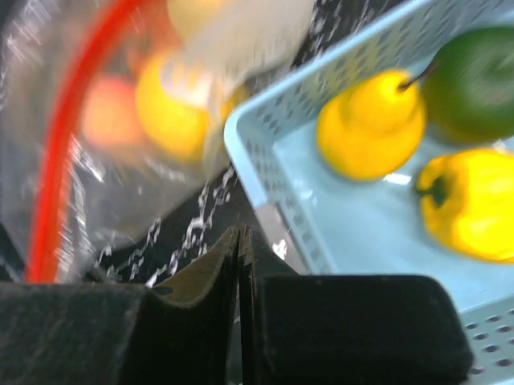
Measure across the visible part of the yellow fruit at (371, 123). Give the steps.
True size ≈ 6.3 cm
Edges: (352, 86), (395, 169)
Apparent size = √((395 − 352)² + (169 − 86)²) = 93 px
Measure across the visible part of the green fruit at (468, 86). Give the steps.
True size ≈ 7.0 cm
Edges: (468, 31), (468, 142)
Apparent size = 142 − 31 = 111 px
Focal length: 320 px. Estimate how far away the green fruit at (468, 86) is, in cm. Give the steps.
Distance = focal length × true size ÷ apparent size = 320 × 7.0 ÷ 111 = 20.2 cm
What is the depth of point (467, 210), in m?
0.181
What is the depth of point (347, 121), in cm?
20.3
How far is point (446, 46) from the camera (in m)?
0.209
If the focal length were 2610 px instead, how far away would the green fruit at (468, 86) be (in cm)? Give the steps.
Distance = focal length × true size ÷ apparent size = 2610 × 7.0 ÷ 111 = 164.6 cm
